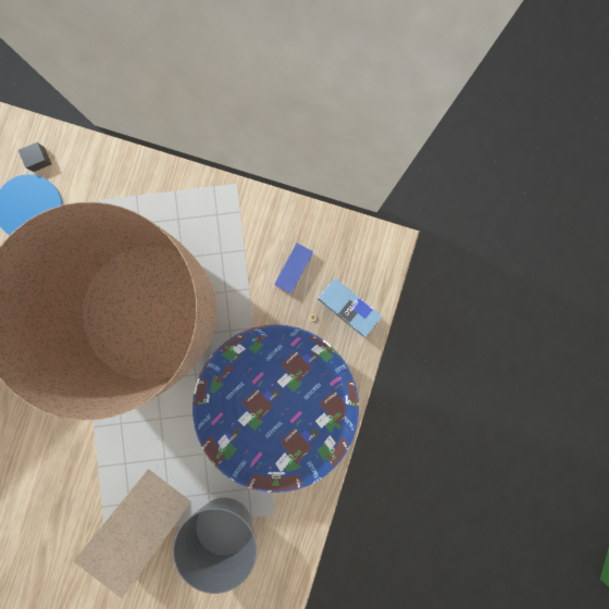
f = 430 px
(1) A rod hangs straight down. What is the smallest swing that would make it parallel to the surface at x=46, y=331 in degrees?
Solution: 6
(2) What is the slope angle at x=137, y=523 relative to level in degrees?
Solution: 33
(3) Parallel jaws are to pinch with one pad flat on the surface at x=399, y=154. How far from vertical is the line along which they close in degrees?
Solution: 90
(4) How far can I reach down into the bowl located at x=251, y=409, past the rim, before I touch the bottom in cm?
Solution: 6.3
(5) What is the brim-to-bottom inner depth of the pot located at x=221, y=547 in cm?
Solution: 6.5
